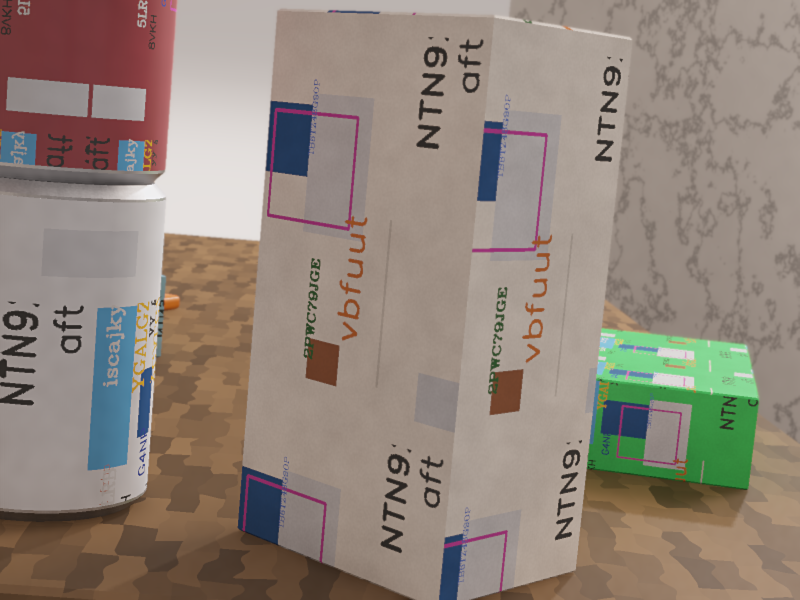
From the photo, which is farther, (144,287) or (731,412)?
(731,412)

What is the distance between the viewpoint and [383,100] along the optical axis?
0.43 m

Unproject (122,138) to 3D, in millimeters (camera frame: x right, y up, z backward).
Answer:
(-88, 51, -467)

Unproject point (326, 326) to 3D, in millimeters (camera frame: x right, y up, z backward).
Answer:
(-23, -8, -453)

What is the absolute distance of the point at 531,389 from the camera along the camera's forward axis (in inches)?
17.36

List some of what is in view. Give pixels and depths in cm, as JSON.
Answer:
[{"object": "box", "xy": [431, 295], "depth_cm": 42.2}]

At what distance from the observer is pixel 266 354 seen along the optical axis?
1.550ft

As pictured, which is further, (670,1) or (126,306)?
(670,1)

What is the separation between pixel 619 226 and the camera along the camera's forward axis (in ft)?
17.02

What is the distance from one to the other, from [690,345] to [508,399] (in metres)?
0.32

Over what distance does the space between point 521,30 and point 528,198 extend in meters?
0.05

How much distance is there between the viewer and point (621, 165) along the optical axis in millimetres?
5184

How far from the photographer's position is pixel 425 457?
42.6 centimetres

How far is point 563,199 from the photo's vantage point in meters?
0.44

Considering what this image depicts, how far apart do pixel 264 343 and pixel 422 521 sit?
84 mm

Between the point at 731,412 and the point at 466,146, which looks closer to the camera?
the point at 466,146

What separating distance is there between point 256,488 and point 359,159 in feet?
0.38

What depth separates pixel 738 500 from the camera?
58.6 cm
